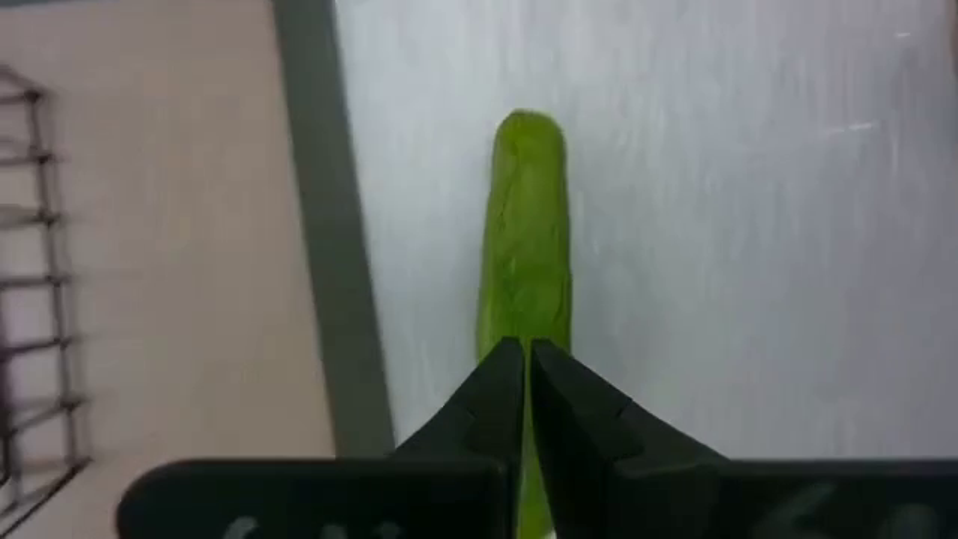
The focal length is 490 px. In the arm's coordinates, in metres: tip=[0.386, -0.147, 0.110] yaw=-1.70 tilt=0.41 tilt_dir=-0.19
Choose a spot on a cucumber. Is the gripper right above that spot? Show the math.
Cucumber: at (527, 274)
Spot straight below the gripper: (503, 333)
Gap right in the image ≈ 0.007 m
Gap up in the image ≈ 0.023 m
Image right, in the arm's axes = (cos(yaw), sin(yaw)) = (cos(-1.70), sin(-1.70)) = (-0.129, -0.992)
Image up, in the arm's axes = (-sin(yaw), cos(yaw)) = (0.992, -0.129)
Move = gap right × image right + gap up × image up = 0.007 × (-0.129, -0.992) + 0.023 × (0.992, -0.129) = (0.022, -0.010) m
Goal = tip + move = (0.386, -0.147) + (0.022, -0.010) = (0.408, -0.157) m
Length of the move = √(0.022² + (-0.010)²) = 0.024 m
Lined up (within 0.02 m)? 0.024 ≥ 0.02, so no
